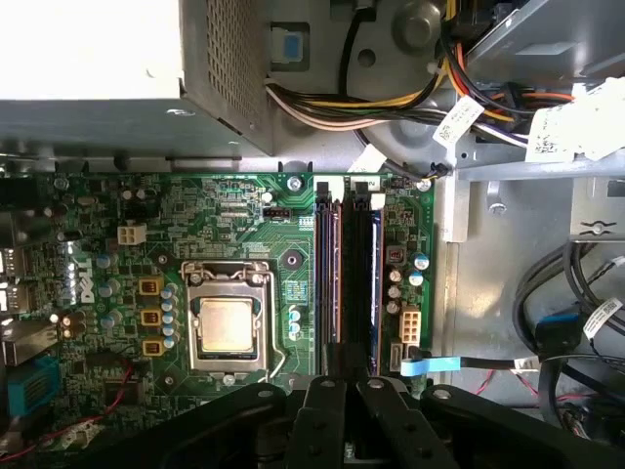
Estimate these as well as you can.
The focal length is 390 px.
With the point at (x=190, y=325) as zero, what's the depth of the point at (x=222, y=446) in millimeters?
Roughly -130 millimeters
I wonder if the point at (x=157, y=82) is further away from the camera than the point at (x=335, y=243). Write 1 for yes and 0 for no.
0
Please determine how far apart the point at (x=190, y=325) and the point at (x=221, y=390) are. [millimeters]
Roughly 45 millimeters
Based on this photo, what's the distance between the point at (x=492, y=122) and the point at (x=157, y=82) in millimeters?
Roughly 180 millimeters
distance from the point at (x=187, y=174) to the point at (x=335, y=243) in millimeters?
Roughly 91 millimeters
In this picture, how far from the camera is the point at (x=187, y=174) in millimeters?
Roughly 216 millimeters
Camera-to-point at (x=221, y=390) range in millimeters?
Roughly 233 millimeters
